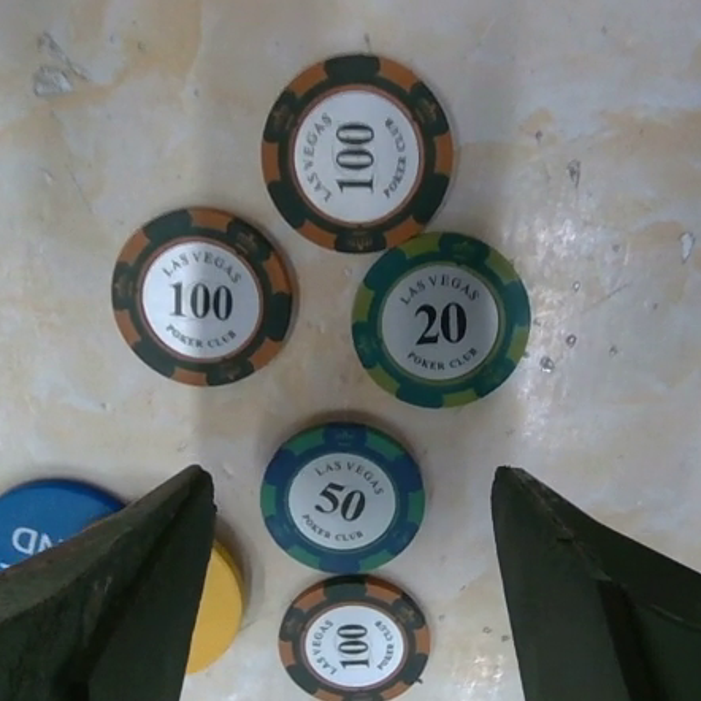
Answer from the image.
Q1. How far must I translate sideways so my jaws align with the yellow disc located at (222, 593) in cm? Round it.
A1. Maybe 3 centimeters left.

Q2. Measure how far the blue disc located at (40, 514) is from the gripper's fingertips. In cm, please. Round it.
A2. 8 centimeters, roughly.

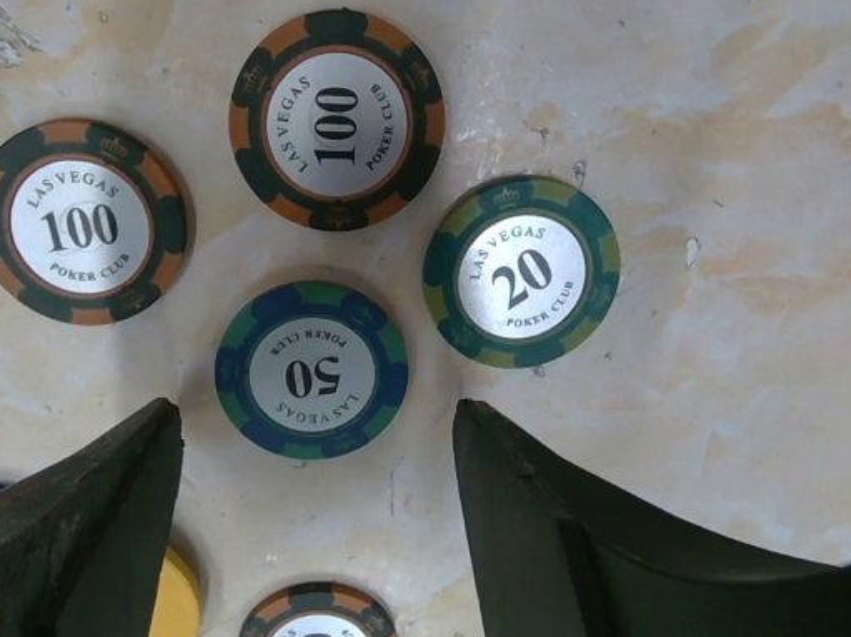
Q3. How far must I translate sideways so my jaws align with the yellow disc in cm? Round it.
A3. Maybe 3 centimeters left.

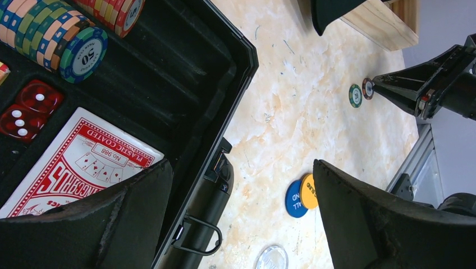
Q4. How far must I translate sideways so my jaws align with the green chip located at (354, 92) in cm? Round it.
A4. Maybe 19 centimeters right.

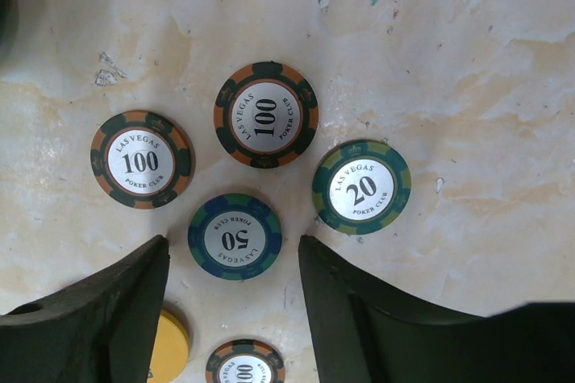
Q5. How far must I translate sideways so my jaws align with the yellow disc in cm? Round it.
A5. Maybe 3 centimeters left.

